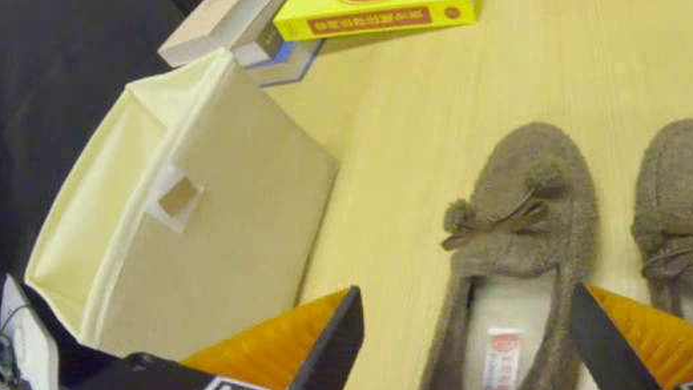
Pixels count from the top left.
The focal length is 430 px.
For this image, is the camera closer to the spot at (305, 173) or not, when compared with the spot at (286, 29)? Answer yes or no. Yes.
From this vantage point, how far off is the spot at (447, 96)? 0.374 meters.
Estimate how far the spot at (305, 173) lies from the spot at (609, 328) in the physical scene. 0.292 meters.
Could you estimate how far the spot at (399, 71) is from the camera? 0.429 meters.
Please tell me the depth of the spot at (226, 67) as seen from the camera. 0.305 meters.
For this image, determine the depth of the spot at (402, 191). 0.346 meters.
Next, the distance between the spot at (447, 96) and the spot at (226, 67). 0.199 meters.
